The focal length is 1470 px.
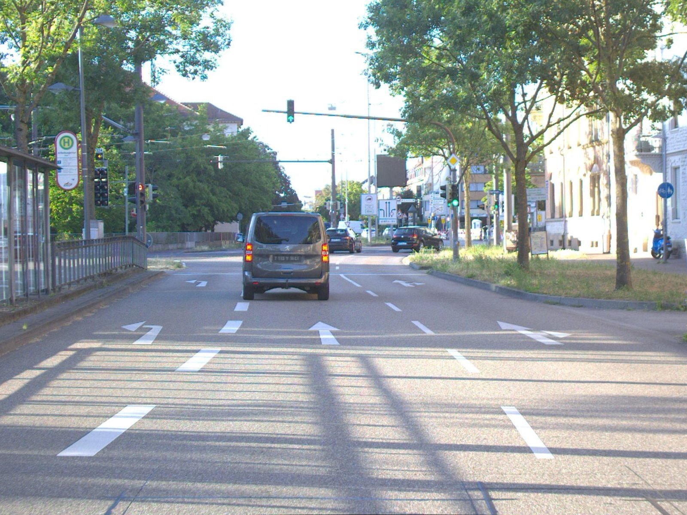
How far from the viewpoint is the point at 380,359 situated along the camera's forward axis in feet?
58.0

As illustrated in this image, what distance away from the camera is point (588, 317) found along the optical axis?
26045mm

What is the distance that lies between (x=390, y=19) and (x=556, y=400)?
27.5 meters

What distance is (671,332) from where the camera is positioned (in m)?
22.5

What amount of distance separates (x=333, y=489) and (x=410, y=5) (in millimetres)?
32187

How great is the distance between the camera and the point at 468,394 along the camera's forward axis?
13917 mm

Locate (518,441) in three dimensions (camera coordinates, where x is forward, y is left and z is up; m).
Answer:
(10.84, -1.30, -1.35)

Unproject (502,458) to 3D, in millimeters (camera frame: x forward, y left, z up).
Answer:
(10031, -1086, -1362)

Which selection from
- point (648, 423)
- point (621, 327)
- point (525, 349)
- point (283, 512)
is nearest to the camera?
point (283, 512)

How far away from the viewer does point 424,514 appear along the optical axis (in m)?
8.00

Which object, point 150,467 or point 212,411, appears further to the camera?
point 212,411

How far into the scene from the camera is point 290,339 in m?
20.5

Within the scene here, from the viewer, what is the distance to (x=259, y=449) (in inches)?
407

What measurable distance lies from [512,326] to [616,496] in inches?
595

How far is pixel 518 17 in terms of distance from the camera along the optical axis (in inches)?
1093

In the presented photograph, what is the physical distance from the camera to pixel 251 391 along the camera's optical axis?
14082mm

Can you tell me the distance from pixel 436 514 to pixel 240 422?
12.9 feet

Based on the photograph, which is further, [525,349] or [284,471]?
[525,349]

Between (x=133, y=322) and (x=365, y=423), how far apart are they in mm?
12978

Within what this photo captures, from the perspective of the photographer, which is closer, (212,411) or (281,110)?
(212,411)

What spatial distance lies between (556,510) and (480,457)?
74.6 inches

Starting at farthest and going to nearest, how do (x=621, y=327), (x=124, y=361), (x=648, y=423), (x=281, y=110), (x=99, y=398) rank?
(x=281, y=110), (x=621, y=327), (x=124, y=361), (x=99, y=398), (x=648, y=423)

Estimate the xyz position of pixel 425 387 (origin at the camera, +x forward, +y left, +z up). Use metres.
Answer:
(14.63, -0.81, -1.29)
